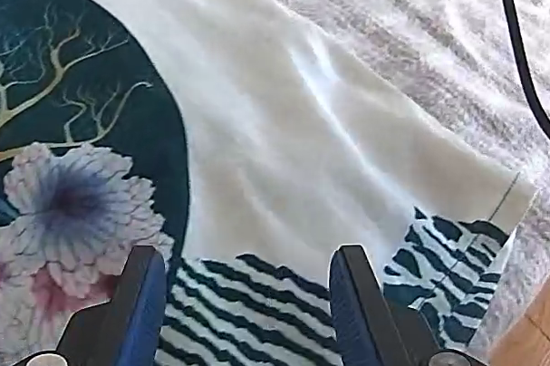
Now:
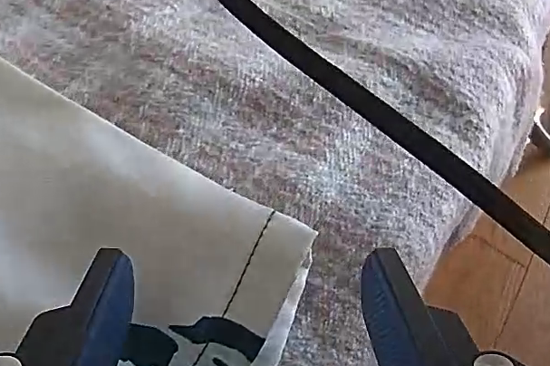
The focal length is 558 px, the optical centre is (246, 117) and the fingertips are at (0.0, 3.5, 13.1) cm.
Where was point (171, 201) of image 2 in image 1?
[467, 157]
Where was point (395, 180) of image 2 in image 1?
out of view
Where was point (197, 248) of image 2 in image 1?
[477, 185]
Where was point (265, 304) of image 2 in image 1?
[510, 220]
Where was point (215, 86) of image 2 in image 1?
[471, 107]
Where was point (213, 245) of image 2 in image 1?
[485, 185]
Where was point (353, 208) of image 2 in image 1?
[542, 192]
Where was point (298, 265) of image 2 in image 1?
[527, 206]
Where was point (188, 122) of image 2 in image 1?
[456, 123]
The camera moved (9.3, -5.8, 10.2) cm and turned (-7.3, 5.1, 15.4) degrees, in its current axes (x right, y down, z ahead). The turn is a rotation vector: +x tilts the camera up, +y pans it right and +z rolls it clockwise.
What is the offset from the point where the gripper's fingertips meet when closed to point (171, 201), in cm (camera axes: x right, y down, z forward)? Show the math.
In image 1: (467, 157)
Lens distortion: too large to triangulate
Depth by eye: about 14.6 cm
Right of the camera = (x - centre x) * depth / focal length = (171 - 246) * 14.6 / 558 = -2.0 cm
Down from the camera = (y - centre y) * depth / focal length = (201 - 117) * 14.6 / 558 = 2.2 cm
From the fingertips = (right, down, depth) - fingertips = (-2.0, 2.2, 14.6) - (0.0, 3.5, 13.1) = (-2.0, -1.3, 1.5) cm
Would closing now pinch that exact spot? no
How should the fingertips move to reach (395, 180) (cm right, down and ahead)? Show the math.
In image 1: out of view, so can't triangulate
Depth by eye: about 16.5 cm
Right of the camera = (x - centre x) * depth / focal length = (395 - 246) * 16.5 / 558 = 4.4 cm
Down from the camera = (y - centre y) * depth / focal length = (180 - 117) * 16.5 / 558 = 1.9 cm
From the fingertips = (right, down, depth) - fingertips = (4.4, 1.9, 16.5) - (0.0, 3.5, 13.1) = (4.4, -1.6, 3.4) cm
Would closing now pinch that exact spot? no
